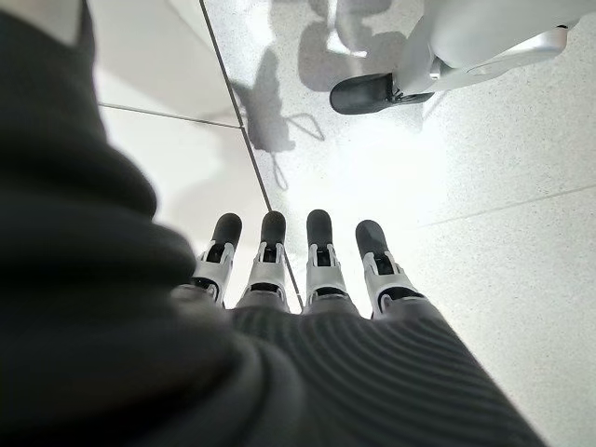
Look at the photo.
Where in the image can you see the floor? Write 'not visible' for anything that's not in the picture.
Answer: [483, 169]
